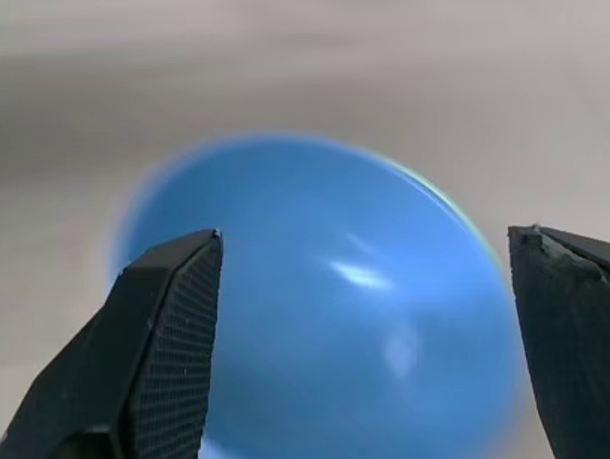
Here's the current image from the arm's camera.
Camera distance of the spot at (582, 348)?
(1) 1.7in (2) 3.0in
(2) 3.0in
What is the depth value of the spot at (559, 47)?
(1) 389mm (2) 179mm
(1) 389mm
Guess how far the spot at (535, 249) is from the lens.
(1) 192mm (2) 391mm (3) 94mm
(3) 94mm
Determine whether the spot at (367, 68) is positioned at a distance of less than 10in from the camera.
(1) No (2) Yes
(1) No
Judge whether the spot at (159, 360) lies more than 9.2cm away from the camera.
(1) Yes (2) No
(2) No
